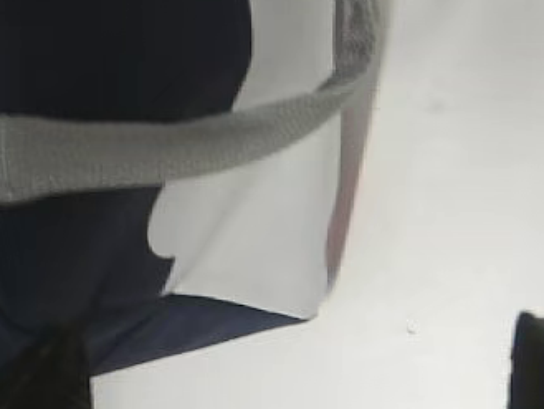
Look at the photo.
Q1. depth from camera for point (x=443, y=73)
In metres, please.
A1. That's 0.339 metres.

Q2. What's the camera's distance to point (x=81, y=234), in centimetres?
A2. It's roughly 21.0 centimetres from the lens.

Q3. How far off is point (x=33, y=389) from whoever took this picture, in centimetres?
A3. Estimated at 9.9 centimetres.

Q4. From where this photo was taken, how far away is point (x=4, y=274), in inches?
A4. 7.4 inches.

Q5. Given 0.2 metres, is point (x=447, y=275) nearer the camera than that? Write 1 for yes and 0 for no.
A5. 0

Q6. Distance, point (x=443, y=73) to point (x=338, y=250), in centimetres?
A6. Approximately 9.1 centimetres.

